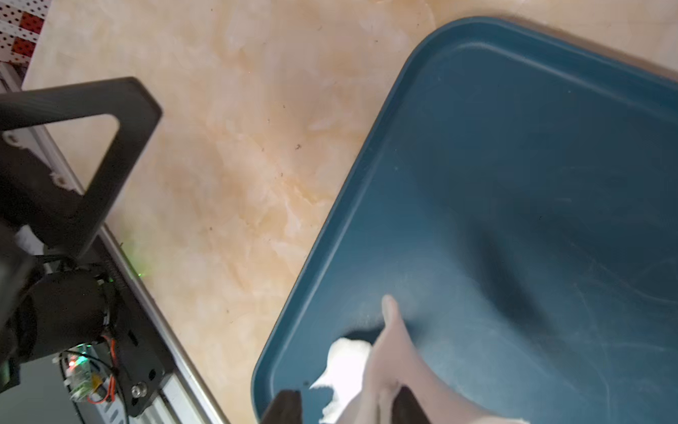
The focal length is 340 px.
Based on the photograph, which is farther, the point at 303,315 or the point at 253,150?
the point at 253,150

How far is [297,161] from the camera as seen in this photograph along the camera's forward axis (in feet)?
0.75

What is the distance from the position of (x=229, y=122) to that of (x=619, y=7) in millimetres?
231

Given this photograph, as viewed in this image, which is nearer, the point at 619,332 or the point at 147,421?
the point at 619,332

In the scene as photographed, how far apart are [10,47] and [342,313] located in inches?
18.57

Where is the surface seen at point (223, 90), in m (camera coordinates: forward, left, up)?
(0.257, 0.087, 0.085)

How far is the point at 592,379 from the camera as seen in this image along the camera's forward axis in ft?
0.51

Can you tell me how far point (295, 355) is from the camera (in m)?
0.23

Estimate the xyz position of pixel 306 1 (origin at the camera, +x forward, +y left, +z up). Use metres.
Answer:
(0.226, 0.021, 0.128)

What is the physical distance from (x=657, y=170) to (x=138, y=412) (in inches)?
14.95

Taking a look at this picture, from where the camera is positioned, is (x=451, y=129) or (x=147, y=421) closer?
(x=451, y=129)

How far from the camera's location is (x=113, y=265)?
0.30 meters

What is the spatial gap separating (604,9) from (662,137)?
6.0 centimetres

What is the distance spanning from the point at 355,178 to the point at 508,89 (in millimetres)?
89

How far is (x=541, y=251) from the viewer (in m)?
0.16

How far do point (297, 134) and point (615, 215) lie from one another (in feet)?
0.58

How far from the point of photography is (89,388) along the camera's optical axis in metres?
0.31

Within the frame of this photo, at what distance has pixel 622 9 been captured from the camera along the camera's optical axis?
0.16 meters

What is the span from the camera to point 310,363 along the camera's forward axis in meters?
0.22

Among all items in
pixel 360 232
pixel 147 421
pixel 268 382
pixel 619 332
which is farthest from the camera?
pixel 147 421

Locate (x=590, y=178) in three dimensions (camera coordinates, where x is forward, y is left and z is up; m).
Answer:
(0.156, -0.115, 0.014)

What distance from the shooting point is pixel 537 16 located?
170mm

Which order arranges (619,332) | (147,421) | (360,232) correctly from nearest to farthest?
(619,332)
(360,232)
(147,421)
